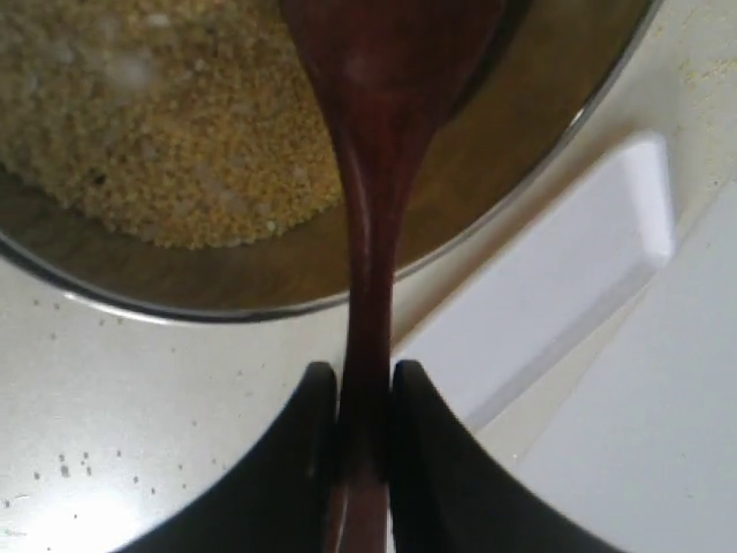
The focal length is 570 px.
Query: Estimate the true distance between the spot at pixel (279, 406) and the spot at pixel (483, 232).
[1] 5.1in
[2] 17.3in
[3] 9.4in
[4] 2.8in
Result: [1] 5.1in
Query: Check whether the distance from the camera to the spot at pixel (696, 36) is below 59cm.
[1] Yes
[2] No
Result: [1] Yes
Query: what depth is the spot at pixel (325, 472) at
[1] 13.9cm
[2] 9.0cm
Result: [2] 9.0cm
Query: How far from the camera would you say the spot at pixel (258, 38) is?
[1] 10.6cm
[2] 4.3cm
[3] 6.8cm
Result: [1] 10.6cm
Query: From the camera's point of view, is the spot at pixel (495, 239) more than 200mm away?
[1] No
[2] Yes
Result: [2] Yes
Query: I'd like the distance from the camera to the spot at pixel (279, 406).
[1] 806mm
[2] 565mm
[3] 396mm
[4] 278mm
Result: [4] 278mm
